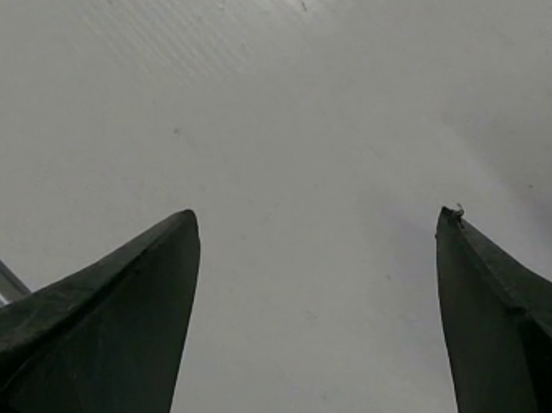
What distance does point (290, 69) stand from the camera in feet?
0.808

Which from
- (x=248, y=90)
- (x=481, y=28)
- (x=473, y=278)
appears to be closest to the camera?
(x=473, y=278)

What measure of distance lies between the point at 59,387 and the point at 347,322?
0.210 m

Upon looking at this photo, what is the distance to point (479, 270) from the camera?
104mm

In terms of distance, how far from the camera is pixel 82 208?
31.7 centimetres

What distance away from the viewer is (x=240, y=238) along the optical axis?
28.7cm

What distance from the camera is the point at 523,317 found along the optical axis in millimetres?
84

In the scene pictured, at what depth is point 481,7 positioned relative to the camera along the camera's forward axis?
20.9cm

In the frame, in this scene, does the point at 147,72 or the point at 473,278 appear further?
the point at 147,72

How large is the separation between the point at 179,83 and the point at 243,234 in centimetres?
7.1

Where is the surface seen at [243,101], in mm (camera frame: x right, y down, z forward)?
(-13, -43, 260)

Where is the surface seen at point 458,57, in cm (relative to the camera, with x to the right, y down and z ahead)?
(6.5, -5.3, 21.9)

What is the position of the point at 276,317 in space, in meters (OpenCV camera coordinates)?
(0.001, 0.050, 0.296)

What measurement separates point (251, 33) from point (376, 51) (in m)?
0.051

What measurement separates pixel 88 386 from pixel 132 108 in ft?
0.678

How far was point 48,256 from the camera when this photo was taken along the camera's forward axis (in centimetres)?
33.8

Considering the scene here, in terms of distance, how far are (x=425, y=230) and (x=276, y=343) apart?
9.5 centimetres

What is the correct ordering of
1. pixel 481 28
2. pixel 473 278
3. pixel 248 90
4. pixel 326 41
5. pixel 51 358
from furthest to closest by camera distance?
pixel 248 90 > pixel 326 41 > pixel 481 28 > pixel 473 278 > pixel 51 358

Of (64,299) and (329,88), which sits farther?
(329,88)

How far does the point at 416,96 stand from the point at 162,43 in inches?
4.24

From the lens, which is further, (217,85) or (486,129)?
(217,85)

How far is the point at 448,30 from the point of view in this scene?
21.7cm

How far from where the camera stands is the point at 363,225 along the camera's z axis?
26.0 cm
